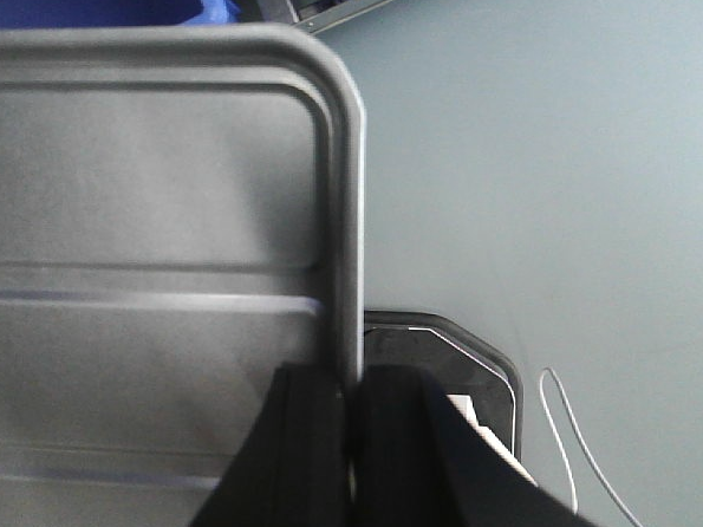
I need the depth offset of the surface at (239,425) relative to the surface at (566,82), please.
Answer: -30 inches, approximately.
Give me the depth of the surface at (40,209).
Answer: Depth: 5 inches.
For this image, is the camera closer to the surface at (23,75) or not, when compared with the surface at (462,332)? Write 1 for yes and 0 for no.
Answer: 1
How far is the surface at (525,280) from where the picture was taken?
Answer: Somewhere near 38 inches.
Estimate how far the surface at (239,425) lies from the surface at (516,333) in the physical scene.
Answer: Estimated: 37 inches.
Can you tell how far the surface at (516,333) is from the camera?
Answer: Depth: 40 inches.
